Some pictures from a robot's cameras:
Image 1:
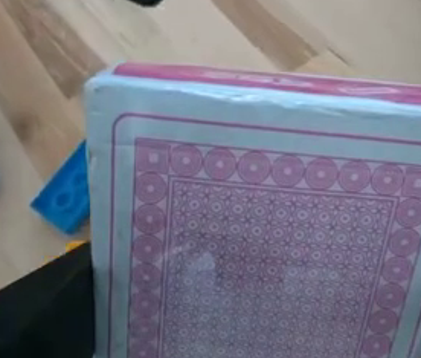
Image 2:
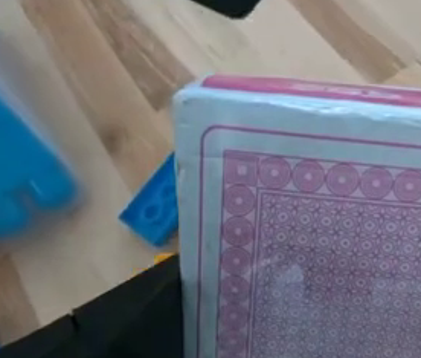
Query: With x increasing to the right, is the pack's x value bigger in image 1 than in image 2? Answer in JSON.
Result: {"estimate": "no"}
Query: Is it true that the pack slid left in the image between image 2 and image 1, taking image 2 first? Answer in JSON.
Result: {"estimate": "yes"}
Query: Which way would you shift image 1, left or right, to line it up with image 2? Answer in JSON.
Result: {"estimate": "right"}
